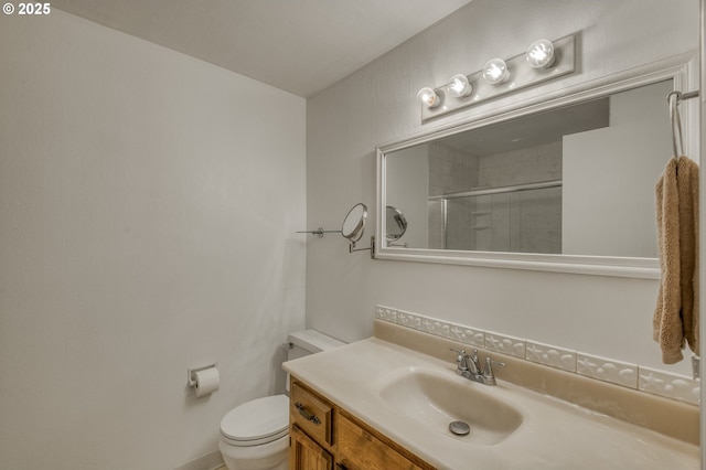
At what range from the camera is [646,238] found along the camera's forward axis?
90cm

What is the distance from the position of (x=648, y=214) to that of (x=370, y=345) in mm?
1158

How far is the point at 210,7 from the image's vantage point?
54.3 inches

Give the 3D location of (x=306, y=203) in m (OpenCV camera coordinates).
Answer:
(-0.33, -0.22, 2.26)

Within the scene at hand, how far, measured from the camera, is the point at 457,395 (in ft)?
3.84

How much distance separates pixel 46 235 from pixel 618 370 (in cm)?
221

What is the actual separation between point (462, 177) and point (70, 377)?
197 centimetres

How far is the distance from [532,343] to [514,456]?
1.46ft

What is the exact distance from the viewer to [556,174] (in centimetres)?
109

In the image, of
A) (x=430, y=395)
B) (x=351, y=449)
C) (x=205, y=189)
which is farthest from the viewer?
(x=205, y=189)

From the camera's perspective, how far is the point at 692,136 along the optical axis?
0.83m

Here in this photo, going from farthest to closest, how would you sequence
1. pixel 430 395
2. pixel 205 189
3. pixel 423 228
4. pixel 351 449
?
1. pixel 205 189
2. pixel 423 228
3. pixel 430 395
4. pixel 351 449

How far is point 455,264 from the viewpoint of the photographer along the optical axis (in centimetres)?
135

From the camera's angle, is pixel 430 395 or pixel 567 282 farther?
pixel 430 395

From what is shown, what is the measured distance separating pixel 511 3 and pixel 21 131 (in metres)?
2.05

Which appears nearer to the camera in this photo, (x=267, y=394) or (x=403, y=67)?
(x=403, y=67)

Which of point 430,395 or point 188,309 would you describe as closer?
point 430,395

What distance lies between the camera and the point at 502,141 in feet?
4.05

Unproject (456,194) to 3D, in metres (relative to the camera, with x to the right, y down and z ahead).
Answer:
(0.45, -0.17, 1.38)

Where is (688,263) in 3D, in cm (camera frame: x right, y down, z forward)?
(71, 6, 67)

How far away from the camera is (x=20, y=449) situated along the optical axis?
134cm

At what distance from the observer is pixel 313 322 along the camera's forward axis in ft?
7.08

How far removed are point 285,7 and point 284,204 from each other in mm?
1109
